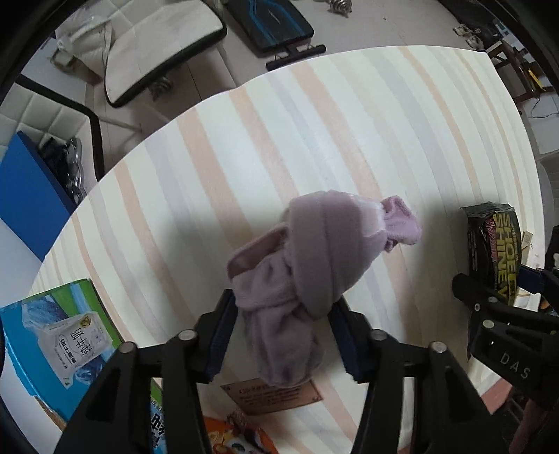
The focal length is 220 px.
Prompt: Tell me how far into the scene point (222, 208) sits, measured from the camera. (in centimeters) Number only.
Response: 11.7

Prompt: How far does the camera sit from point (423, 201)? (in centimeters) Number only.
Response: 10.9

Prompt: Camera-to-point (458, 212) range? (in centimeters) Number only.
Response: 10.7

